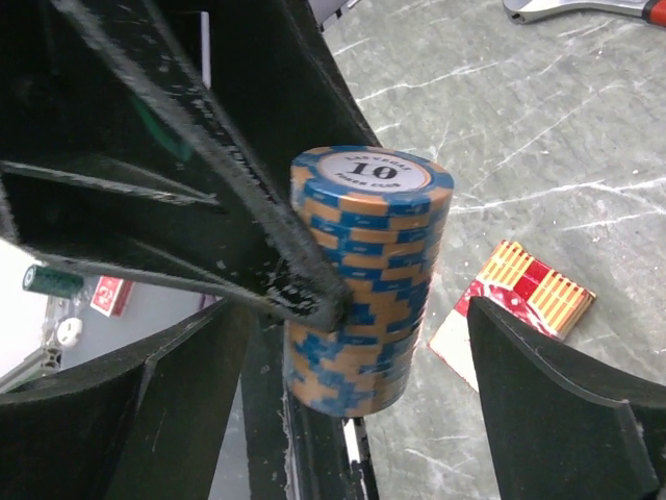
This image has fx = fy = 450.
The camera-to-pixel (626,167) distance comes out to 11 inches.
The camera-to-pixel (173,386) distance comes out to 4 inches.
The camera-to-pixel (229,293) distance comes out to 4 inches.
